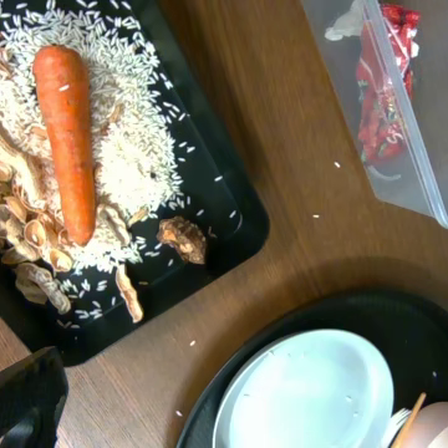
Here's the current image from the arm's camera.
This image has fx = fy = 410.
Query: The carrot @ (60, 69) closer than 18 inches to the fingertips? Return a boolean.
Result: true
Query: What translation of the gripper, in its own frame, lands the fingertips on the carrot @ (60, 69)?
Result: 5.0 inches to the left, 1.9 inches up and 7.7 inches forward
